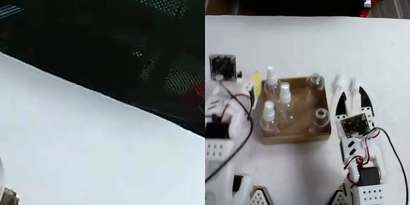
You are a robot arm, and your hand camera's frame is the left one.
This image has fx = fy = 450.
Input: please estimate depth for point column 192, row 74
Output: 62.4 centimetres
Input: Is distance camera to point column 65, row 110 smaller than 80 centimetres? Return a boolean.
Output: true
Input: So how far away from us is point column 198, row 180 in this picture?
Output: 41.1 centimetres
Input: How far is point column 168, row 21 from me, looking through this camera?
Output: 58.2 centimetres
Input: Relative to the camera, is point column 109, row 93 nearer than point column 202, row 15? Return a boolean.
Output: false
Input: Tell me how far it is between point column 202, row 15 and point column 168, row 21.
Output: 4.5 centimetres
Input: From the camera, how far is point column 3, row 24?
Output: 67.7 centimetres
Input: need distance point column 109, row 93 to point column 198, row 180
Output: 29.9 centimetres
